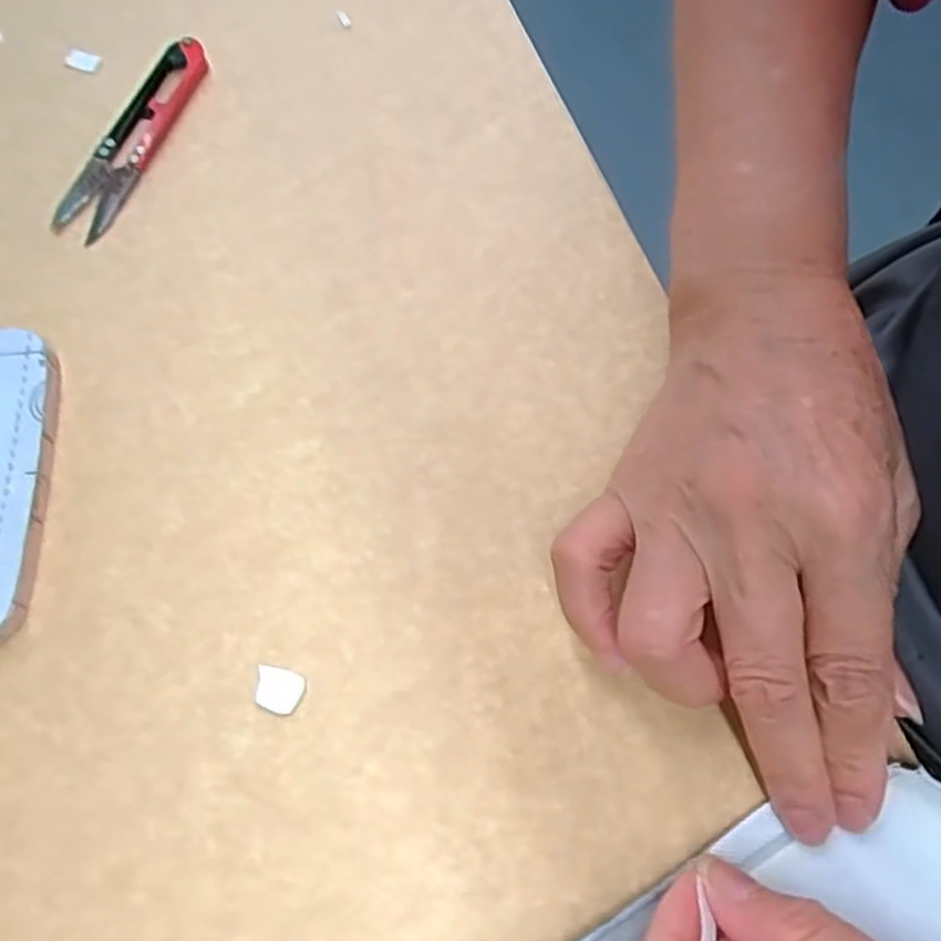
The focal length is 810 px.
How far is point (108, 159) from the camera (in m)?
0.33
